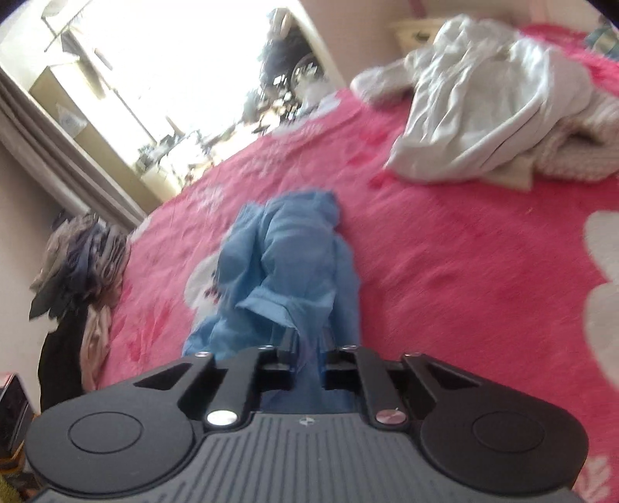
> Tell me the distance between the camera and pixel 247,379. In cm, please. A rough figure will do.
The depth is 7cm.
> Pixel 111,128 and pixel 438,189: which is further from the camera?
pixel 111,128
> What depth does the camera see pixel 387,486 at in cm? A rough figure will do.
I'd say 4cm.
> In this image, which is closer: pixel 210,382 or pixel 142,52?
Closer: pixel 210,382
> Please determine how far apart pixel 438,189 and pixel 511,157 are. In cm, please. A rough figure will do.
My estimate is 10cm.
> Say the depth of pixel 511,157. In cm, please. A rough figure will do.
It's roughly 25cm from the lens.
